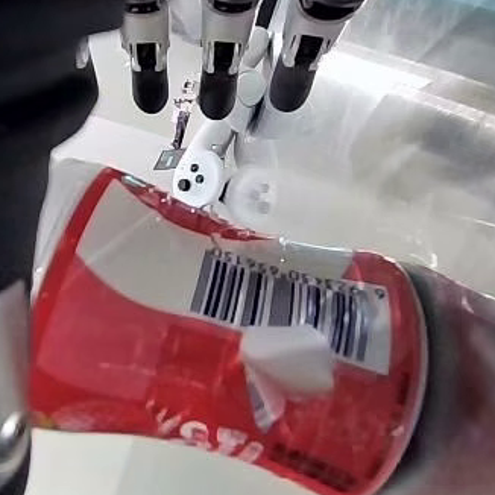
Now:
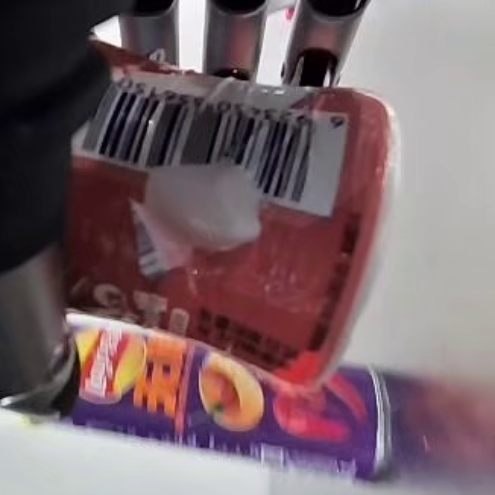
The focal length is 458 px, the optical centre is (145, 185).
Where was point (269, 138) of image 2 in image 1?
moved
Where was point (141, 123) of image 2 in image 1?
moved
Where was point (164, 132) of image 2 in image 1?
moved
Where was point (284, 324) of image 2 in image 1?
moved
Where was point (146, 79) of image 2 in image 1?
moved
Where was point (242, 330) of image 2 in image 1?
on the gripper
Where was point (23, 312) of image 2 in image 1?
on the gripper
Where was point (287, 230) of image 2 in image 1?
moved
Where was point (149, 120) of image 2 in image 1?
moved
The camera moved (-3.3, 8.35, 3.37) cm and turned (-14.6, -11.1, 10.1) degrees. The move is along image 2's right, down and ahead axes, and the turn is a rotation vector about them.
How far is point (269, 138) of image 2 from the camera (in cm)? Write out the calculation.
Same point in image 1: it moved, so can't triangulate
Estimated depth ~ 9.0 cm
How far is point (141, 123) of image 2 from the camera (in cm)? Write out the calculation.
Same point in image 1: it moved, so can't triangulate
Estimated depth ~ 9.5 cm
